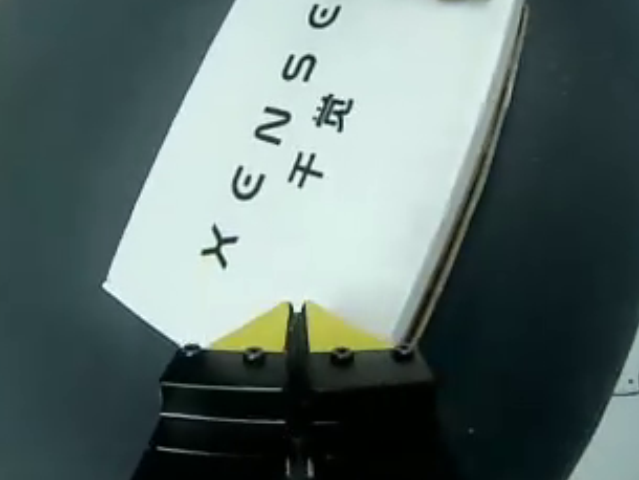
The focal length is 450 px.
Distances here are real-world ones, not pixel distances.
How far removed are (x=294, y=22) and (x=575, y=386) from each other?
0.692ft

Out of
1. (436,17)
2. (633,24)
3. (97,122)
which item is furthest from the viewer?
(97,122)

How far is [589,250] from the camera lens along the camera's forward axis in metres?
0.175

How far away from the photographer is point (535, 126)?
18.9cm

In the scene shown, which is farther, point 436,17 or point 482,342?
point 482,342

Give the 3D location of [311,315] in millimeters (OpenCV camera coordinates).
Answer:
(-2, 19, 111)

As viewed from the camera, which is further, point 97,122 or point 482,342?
point 97,122

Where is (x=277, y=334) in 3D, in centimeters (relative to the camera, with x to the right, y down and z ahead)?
(-1.0, 2.3, 10.5)

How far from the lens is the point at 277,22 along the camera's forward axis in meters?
0.186

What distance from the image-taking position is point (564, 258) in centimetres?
17.9

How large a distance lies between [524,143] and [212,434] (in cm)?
18.2

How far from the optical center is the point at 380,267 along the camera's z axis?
143 millimetres

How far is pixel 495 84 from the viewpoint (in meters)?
0.147

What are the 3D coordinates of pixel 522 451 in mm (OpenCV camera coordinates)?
(93, 103, 174)

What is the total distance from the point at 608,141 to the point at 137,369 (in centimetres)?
28.7

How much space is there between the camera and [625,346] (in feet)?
0.538

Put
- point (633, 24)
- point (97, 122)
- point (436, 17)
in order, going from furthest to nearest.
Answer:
1. point (97, 122)
2. point (633, 24)
3. point (436, 17)

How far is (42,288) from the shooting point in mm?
287

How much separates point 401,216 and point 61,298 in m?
0.255

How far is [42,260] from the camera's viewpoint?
11.43 inches

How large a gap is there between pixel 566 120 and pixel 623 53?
5.4 cm

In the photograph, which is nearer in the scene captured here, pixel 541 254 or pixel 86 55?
pixel 541 254

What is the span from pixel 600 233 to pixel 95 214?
0.983 feet
